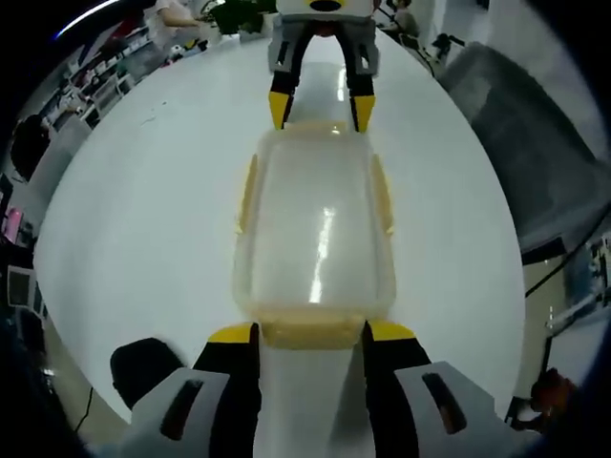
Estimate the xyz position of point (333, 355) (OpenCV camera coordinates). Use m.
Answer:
(0.015, 0.084, 0.117)

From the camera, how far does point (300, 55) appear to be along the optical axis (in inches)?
5.60

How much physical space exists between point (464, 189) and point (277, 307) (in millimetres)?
219

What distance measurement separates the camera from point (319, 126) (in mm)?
201

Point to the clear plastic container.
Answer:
(315,229)

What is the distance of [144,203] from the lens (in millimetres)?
173

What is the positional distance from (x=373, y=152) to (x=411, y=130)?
80 millimetres

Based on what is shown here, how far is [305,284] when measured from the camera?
5.36 inches

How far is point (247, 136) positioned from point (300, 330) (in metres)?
0.201

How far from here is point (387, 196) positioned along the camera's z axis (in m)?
0.162

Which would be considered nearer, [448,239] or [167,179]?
[448,239]

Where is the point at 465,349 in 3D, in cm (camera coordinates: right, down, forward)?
(12.8, 9.9, 10.8)

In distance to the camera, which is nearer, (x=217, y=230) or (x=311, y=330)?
(x=311, y=330)

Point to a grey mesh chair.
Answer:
(534, 124)

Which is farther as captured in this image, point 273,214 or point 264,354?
point 273,214

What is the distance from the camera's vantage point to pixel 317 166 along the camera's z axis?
18.0cm

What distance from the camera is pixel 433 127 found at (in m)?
0.217

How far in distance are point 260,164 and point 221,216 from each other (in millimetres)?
61

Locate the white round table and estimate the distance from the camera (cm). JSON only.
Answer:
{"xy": [143, 210], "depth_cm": 16.9}

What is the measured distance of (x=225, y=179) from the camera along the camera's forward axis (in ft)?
0.587
